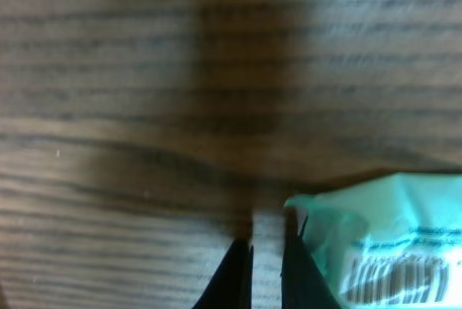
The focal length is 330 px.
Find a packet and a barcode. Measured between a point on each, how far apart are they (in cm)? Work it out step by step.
Packet: at (458, 247), depth ≈ 9.4 cm
Barcode: at (397, 280), depth ≈ 9.9 cm
Offset across the image ≈ 1.9 cm
Depth offset = 9.9 - 9.4 = 0.5 cm
Total distance = √(offset across the image² + depth offset²) = √(1.9² + 0.5²) = 2.0 cm
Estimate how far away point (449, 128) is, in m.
0.087
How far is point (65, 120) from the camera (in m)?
0.085
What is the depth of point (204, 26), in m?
0.078
